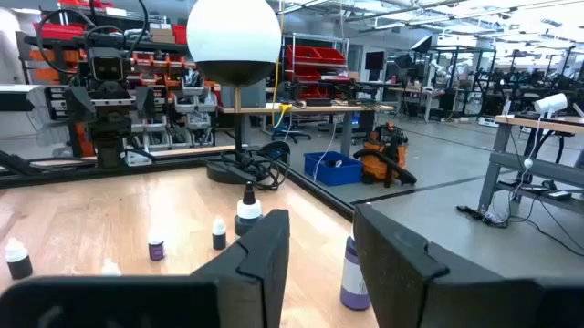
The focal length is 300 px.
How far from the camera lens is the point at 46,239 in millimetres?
409

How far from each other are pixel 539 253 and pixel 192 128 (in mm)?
2506

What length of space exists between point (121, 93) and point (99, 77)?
0.140 feet

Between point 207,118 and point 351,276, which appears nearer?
point 351,276

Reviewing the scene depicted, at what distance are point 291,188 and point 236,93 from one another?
236 mm

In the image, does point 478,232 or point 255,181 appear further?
point 478,232

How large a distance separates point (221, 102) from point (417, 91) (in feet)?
12.497

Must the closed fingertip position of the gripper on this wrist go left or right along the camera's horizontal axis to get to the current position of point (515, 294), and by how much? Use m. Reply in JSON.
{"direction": "right", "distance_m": 0.019}

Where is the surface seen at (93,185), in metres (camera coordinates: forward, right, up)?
(0.600, -0.411, -0.041)

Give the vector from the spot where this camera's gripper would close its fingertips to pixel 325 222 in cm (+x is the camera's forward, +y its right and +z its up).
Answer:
(38.9, 4.3, -7.9)

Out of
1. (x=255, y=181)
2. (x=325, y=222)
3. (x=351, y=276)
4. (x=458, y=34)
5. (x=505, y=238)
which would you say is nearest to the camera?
(x=351, y=276)

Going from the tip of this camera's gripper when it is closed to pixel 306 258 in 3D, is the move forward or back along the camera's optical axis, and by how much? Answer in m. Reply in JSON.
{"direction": "forward", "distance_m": 0.289}

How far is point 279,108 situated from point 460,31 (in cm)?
436.4

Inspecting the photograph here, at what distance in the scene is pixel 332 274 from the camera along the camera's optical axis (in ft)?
1.201

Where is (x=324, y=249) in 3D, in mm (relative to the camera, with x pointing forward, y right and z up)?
(419, 44, -120)

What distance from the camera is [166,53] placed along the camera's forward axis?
81.16 inches

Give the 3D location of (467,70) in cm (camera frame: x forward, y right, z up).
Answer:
(511.6, 305.1, 166.2)

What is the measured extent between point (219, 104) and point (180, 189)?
1851 mm

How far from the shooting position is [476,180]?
10.499 ft

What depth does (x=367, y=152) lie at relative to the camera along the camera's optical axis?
2934 mm

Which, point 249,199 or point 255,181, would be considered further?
point 255,181

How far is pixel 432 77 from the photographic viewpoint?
198.52 inches

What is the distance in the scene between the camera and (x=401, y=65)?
4.767 meters

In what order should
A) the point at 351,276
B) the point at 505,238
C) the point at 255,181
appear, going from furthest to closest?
the point at 505,238 → the point at 255,181 → the point at 351,276

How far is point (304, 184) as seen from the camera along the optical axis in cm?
63.5

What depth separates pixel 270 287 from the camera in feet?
0.213

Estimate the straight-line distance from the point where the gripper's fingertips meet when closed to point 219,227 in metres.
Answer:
0.333
